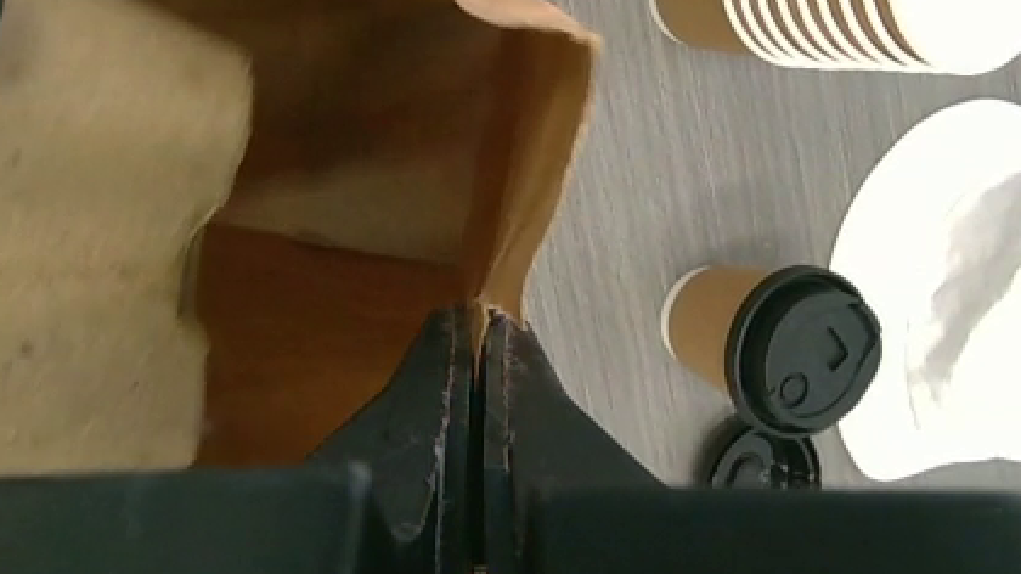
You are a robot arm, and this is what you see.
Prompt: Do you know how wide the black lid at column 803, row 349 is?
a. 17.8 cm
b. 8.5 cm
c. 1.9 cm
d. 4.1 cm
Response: b.

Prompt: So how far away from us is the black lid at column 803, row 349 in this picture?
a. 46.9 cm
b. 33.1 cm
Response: a.

